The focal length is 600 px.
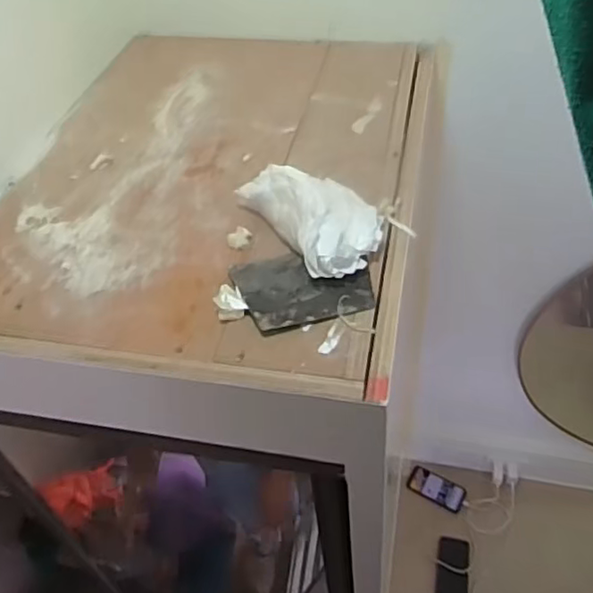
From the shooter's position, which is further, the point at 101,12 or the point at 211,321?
the point at 101,12

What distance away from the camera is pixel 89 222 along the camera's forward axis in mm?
709

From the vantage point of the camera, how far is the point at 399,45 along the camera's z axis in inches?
36.04

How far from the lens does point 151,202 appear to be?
719 mm

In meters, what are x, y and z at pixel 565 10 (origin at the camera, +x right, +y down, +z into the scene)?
(0.099, -0.105, 0.207)

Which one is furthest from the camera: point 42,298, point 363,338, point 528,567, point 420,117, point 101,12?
point 528,567

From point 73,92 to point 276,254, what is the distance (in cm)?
49.2

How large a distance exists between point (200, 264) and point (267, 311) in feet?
0.347

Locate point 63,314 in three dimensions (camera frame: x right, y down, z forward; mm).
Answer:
(-235, 16, 626)

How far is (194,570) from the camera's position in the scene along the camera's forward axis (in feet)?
6.749

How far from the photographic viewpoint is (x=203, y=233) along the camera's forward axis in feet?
2.213

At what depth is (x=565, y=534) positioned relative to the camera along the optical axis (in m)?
1.662

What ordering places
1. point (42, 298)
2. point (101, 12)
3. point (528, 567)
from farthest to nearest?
point (528, 567) → point (101, 12) → point (42, 298)

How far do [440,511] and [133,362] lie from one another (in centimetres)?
144.5

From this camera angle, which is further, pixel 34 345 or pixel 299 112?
pixel 299 112

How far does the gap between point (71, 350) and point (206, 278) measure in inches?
5.75

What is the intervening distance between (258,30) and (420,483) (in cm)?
139.6

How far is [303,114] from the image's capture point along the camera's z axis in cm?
81.3

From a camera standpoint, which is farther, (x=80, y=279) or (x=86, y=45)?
(x=86, y=45)

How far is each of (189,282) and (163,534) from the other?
1.590 m

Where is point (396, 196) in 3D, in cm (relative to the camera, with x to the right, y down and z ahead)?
(11.7, -11.7, 68.8)

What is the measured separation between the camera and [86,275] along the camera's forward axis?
0.653 m

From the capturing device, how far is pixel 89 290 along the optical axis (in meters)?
0.640
